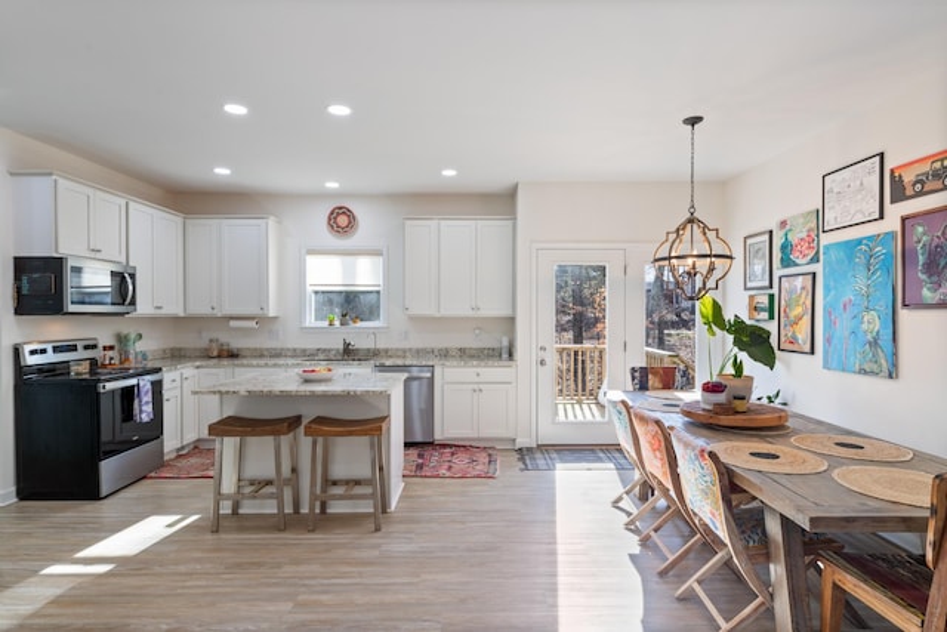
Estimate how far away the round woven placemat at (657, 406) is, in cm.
334.4
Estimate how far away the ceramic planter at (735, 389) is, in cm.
291.0
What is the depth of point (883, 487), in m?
1.857
